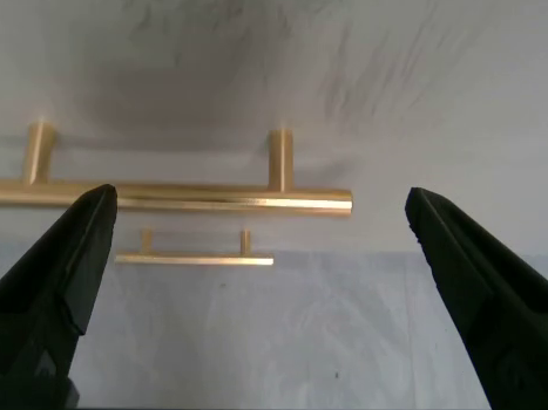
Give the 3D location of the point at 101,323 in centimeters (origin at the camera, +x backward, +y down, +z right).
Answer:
(-50.4, 16.4, -23.7)

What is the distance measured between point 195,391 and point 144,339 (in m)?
0.099

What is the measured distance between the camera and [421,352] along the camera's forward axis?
1.841 ft

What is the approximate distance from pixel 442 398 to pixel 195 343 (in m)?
0.352

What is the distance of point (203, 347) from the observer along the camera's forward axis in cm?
51.9

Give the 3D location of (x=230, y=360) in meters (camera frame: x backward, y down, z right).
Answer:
(-0.521, 0.213, -0.060)

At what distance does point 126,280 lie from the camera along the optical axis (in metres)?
0.521

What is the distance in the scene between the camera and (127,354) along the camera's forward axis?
502 millimetres

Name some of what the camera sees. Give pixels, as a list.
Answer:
- handle [156,198]

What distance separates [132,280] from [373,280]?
34.5 cm

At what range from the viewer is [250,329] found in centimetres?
53.2

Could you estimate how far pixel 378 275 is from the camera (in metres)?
0.572

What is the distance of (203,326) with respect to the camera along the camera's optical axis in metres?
0.524

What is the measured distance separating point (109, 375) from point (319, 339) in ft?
0.954

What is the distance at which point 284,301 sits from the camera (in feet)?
1.790
